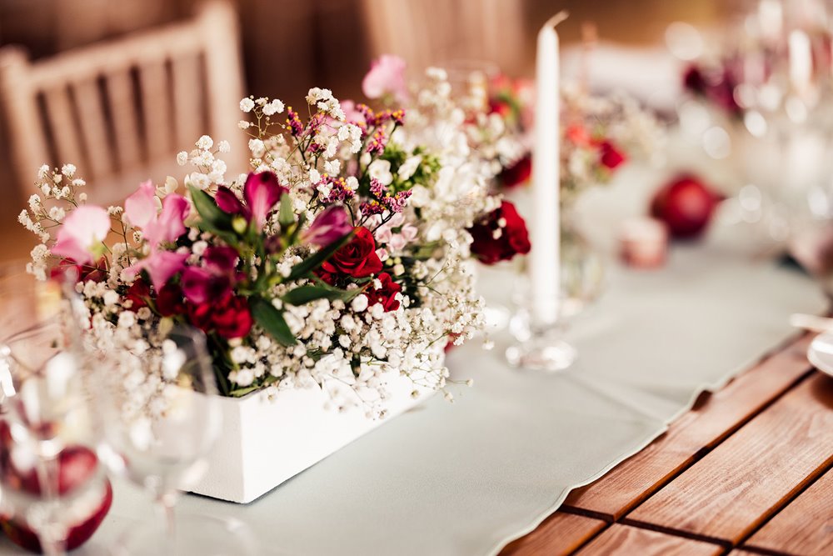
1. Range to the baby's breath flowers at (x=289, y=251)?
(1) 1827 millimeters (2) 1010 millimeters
2
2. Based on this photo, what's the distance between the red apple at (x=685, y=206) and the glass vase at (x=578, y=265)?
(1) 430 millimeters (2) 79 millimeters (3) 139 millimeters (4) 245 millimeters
4
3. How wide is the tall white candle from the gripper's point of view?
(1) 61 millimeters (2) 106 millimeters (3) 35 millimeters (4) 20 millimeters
4
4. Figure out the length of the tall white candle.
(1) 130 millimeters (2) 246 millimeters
2
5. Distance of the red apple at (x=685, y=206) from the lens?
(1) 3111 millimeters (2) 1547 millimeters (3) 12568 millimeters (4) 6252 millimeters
2
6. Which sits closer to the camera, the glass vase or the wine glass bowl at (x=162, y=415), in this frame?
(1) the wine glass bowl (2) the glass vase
1
